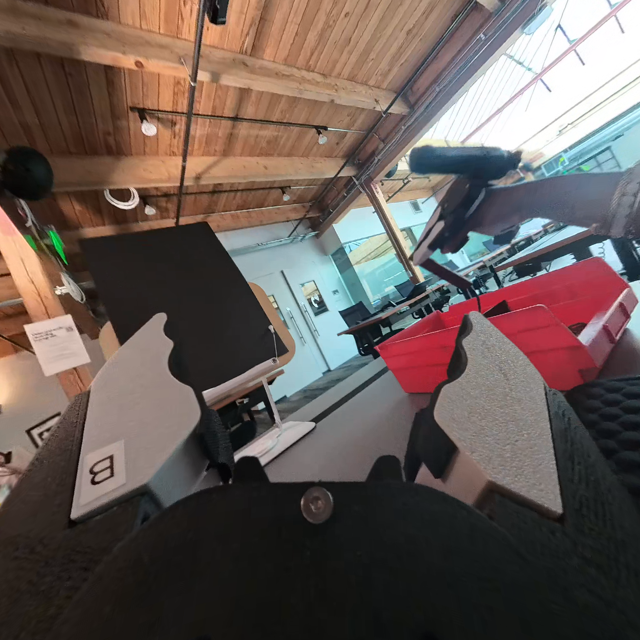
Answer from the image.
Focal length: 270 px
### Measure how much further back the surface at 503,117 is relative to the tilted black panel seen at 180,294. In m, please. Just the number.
3.95

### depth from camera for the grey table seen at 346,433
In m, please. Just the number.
0.45

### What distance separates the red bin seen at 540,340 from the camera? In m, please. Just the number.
0.29

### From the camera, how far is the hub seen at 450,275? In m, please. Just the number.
0.45

